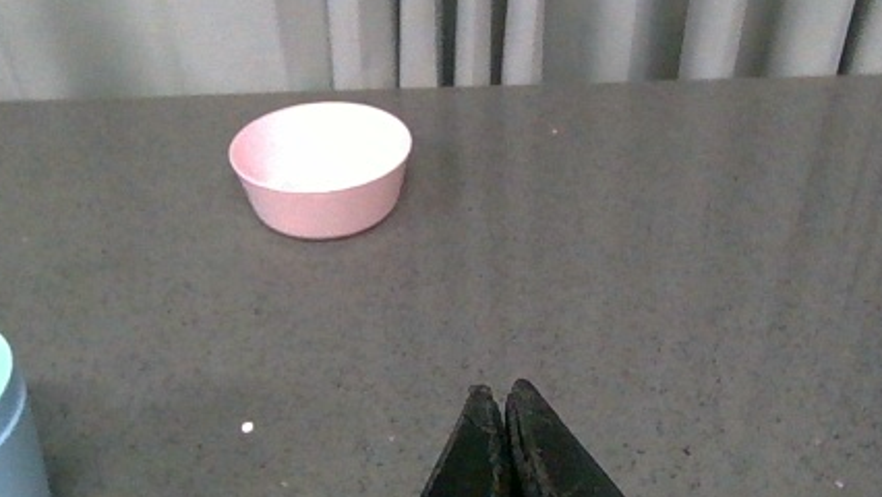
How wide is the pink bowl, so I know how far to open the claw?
11.1 cm
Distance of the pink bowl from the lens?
58.7 cm
